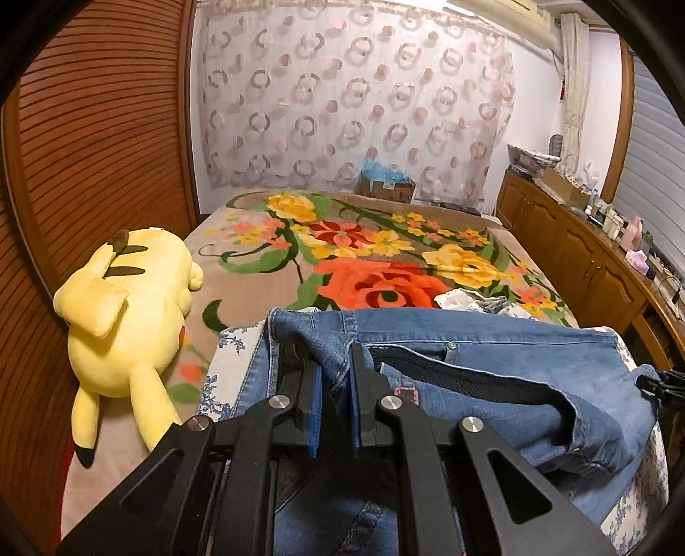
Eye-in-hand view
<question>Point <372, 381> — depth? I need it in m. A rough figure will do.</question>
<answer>0.09 m.</answer>
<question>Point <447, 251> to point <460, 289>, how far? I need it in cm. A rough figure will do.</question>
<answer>25 cm.</answer>
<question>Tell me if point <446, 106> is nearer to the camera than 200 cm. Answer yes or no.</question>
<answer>Yes.</answer>
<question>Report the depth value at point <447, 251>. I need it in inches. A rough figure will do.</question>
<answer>37 in.</answer>
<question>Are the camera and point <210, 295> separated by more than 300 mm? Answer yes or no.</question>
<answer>Yes.</answer>
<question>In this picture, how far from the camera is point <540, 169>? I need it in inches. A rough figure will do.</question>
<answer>51 in.</answer>
